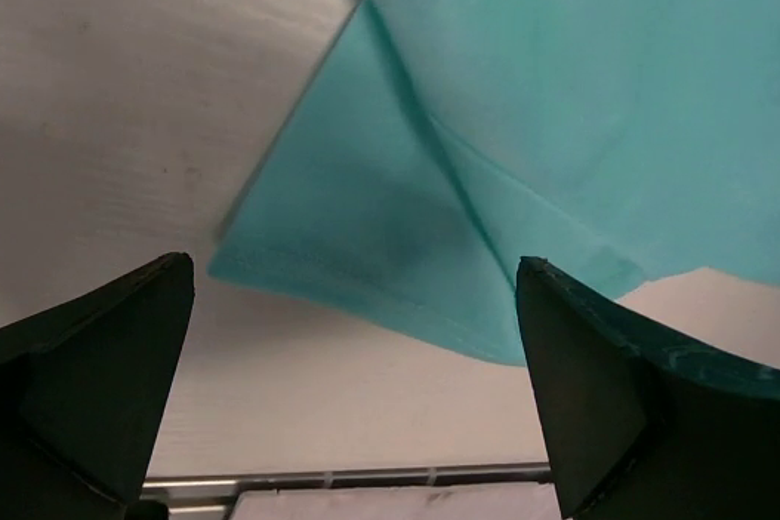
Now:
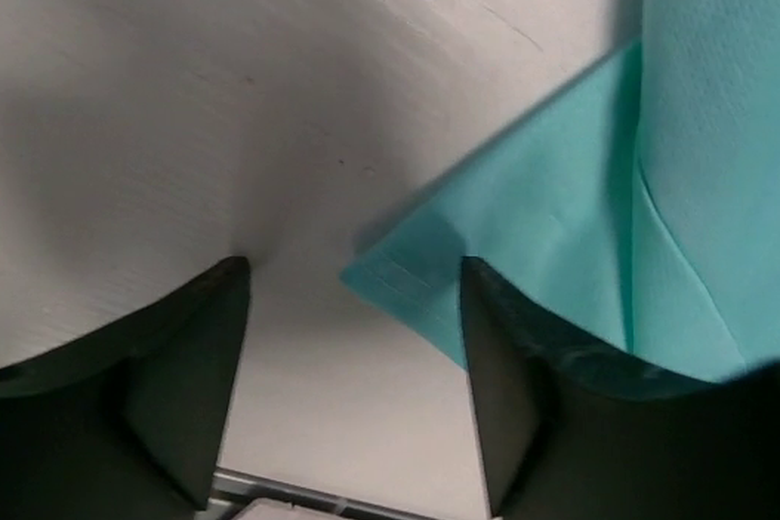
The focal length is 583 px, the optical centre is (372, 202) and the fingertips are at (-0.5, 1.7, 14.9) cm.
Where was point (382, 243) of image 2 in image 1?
[232, 230]
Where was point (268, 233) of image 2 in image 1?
[129, 251]
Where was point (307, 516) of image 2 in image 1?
[294, 497]
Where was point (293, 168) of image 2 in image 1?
[124, 188]
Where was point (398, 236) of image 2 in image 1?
[244, 218]
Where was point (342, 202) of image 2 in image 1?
[181, 205]
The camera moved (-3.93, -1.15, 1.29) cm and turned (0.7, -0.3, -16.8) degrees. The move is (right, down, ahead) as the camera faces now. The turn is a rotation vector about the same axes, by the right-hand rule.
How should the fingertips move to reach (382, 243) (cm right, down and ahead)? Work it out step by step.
In image 1: (232, 230)
Lens distortion: small
Without the rotation = (232, 230) rotated by (-0.7, 0.3, 16.8) degrees = (232, 196)
Disparity in x = 232 − 382 = -150 px
Pixels from centre = 232 − 372 = -140 px
Depth = (focal length × move right − pixels from centre × move ahead) / disparity = (583 × (-3.93) − (-140) × 1.29) / (-150) = (-2291.19 − (-180.6)) / (-150) = -2110.59 / (-150) = 14.1 cm
Right of the camera = (x − centre x) × depth / focal length = (382 − 372) × 14.1 / 583 = 0.2 cm
Down from the camera = (y − centre y) × depth / focal length = (243 − 202) × 14.1 / 583 = 1.0 cm
Offset = (right, down, depth) − fingertips = (0.2, 1.0, 14.1) − (-0.5, 1.7, 14.9) = (0.7, -0.7, -0.8) cm
Between the fingers? maybe
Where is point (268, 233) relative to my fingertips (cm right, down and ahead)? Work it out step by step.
In image 1: (129, 251)
Lens distortion: small
Without the rotation = (129, 251) rotated by (-0.7, 0.3, 16.8) degrees = (128, 186)
Disparity in x = 128 − 268 = -140 px
Pixels from centre = 128 − 372 = -244 px
Depth = (focal length × move right − pixels from centre × move ahead) / disparity = (583 × (-3.93) − (-244) × 1.29) / (-140) = (-2291.19 − (-314.76)) / (-140) = -1976.43 / (-140) = 14.1 cm
Right of the camera = (x − centre x) × depth / focal length = (268 − 372) × 14.1 / 583 = -2.5 cm
Down from the camera = (y − centre y) × depth / focal length = (233 − 202) × 14.1 / 583 = 0.7 cm
Offset = (right, down, depth) − fingertips = (-2.5, 0.7, 14.1) − (-0.5, 1.7, 14.9) = (-2.0, -1.0, -0.8) cm
Between the fingers? maybe
